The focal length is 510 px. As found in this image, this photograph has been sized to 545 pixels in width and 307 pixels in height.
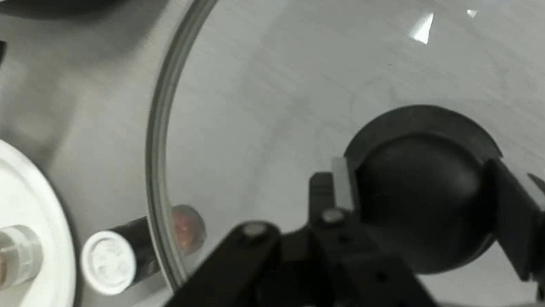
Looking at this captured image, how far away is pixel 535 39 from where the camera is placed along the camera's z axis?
30.4 centimetres

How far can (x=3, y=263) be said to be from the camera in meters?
0.46

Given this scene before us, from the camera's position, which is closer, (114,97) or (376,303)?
(376,303)

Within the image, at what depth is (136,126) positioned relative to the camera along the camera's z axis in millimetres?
434

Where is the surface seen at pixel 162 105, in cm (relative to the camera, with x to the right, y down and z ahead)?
(-4.5, -2.0, 21.7)

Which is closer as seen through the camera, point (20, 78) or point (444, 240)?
point (444, 240)

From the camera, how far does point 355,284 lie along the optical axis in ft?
0.31

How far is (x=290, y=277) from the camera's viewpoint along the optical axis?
0.12 m

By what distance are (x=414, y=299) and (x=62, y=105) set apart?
1.430ft

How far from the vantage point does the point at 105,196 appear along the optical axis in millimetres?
454

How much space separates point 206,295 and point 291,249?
0.093ft

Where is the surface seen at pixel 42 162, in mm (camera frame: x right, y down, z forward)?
(-204, 7, 483)

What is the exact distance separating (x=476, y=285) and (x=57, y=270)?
35.0 cm

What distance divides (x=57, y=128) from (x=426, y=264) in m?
0.40

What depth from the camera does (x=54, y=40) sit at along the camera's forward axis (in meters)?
0.46

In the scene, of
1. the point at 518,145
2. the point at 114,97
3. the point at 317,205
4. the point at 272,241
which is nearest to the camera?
the point at 272,241

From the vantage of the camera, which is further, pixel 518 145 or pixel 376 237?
pixel 518 145

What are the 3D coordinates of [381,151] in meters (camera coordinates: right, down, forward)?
(0.034, -0.001, 0.158)

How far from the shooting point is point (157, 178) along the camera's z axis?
224 mm

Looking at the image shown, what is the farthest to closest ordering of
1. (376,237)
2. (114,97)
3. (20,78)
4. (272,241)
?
(20,78)
(114,97)
(376,237)
(272,241)

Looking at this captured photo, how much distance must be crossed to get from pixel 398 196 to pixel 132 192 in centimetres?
32.6

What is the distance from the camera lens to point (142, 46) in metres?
0.43
